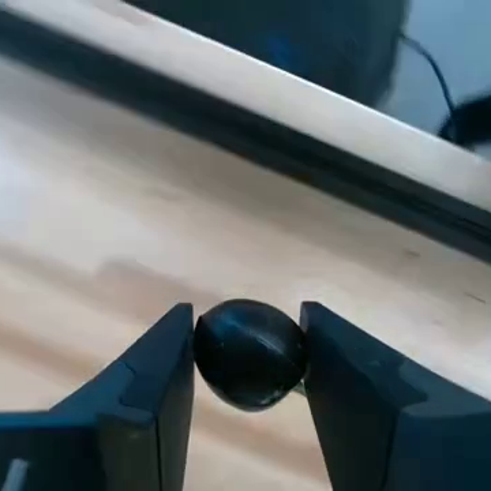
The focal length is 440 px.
Estimate the dark berry's real width, not how big it looks in the image. Answer: 0.023 m
So how far away from us is the dark berry in this picture? Answer: 0.093 m
